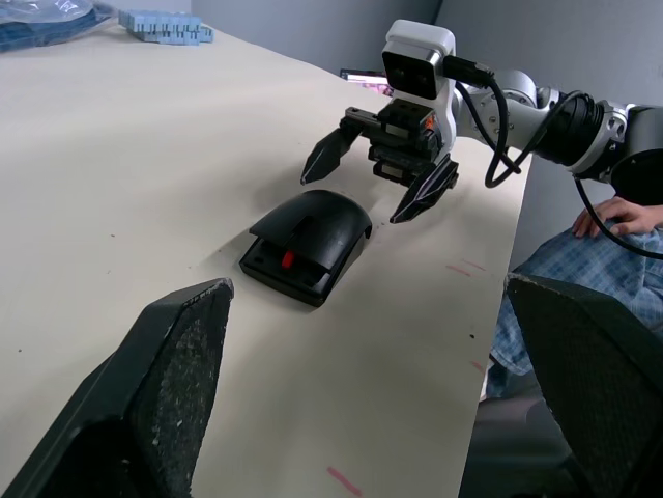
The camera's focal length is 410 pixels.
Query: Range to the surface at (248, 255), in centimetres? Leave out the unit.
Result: 24.7
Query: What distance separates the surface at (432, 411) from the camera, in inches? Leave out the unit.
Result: 7.9
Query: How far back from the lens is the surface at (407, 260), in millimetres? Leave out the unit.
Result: 309
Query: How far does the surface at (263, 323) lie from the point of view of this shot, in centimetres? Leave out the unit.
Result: 22.2
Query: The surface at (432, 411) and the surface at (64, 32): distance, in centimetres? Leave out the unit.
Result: 63.1
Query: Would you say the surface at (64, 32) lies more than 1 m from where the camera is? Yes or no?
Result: no
